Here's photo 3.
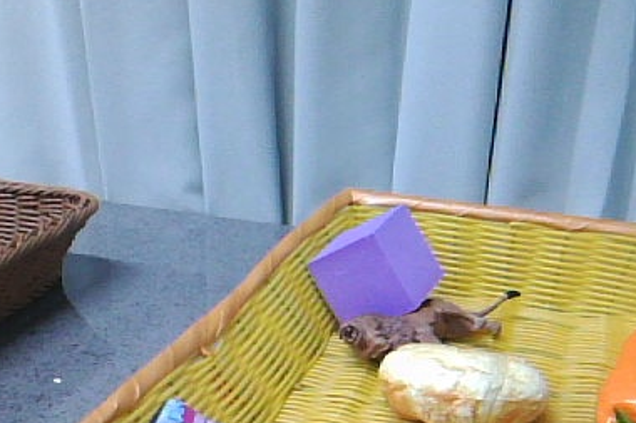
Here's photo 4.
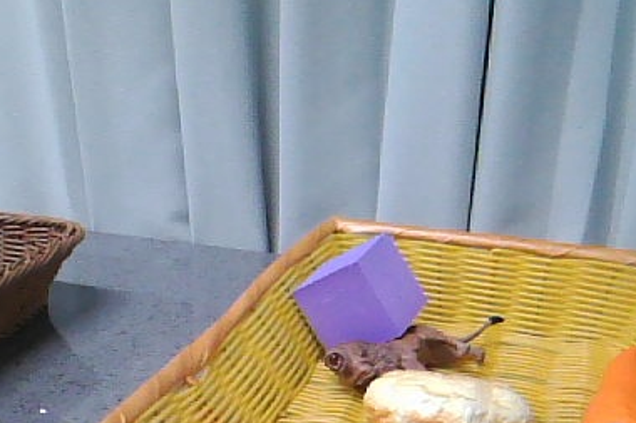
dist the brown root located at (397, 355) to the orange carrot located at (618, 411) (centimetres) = 14.0
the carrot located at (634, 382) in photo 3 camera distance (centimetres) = 46.4
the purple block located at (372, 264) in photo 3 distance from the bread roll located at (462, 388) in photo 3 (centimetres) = 12.3
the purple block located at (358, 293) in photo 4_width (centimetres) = 7.9
